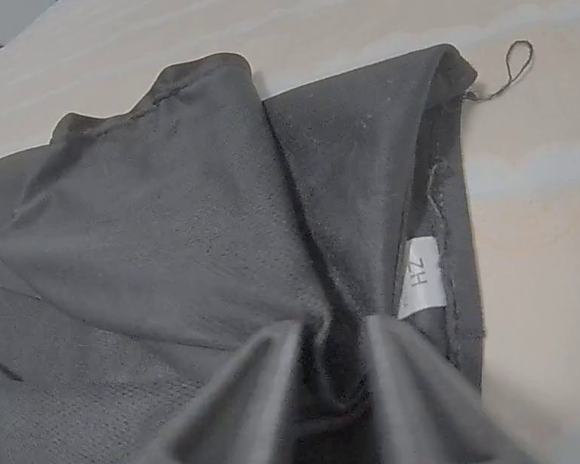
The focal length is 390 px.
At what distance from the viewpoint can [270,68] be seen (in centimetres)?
19.0

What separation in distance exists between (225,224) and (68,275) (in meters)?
0.09

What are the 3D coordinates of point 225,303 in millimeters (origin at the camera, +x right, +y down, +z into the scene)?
(-22, 26, 140)

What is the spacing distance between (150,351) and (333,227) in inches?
3.57

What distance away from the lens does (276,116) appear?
187 mm

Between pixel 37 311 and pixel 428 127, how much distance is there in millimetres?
196

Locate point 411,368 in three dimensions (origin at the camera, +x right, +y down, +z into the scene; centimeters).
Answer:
(3.1, 3.7, 10.2)

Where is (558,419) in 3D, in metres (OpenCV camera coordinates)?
(0.055, 0.044, 0.072)

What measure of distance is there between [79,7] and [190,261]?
78.5 centimetres

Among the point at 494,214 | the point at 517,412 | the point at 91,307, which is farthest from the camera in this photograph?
the point at 91,307

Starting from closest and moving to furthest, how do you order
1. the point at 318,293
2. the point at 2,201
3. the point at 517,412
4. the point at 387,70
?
the point at 517,412 < the point at 318,293 < the point at 387,70 < the point at 2,201

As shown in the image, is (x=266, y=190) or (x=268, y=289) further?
(x=266, y=190)

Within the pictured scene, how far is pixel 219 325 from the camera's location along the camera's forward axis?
14.0cm

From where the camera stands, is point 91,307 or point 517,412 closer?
point 517,412

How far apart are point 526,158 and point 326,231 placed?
0.243ft

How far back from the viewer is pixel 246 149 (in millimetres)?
171

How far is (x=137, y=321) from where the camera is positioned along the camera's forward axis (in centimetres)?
15.7

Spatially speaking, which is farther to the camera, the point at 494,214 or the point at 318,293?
the point at 318,293

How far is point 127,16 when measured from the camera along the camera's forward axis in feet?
1.32

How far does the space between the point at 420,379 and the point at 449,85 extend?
0.355 feet

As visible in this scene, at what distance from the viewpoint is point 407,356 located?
106mm

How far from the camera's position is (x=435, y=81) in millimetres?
142

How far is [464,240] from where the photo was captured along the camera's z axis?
10.2cm
